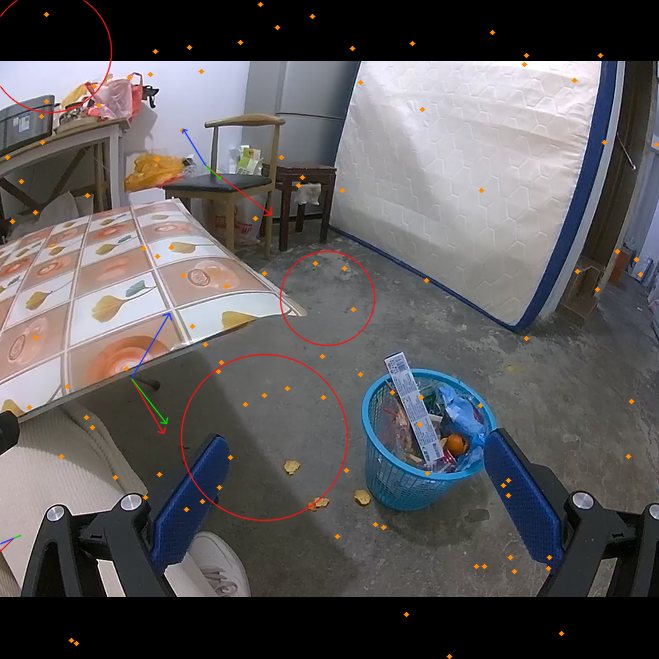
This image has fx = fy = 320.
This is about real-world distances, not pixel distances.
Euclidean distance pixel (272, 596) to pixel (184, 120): 263 centimetres
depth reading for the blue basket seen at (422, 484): 47 centimetres
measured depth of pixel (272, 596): 41 centimetres
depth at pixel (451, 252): 137 centimetres
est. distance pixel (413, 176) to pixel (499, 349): 95 centimetres
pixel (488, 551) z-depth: 49 centimetres
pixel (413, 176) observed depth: 145 centimetres
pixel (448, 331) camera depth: 117 centimetres
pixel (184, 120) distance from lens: 180 centimetres
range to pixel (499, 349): 111 centimetres
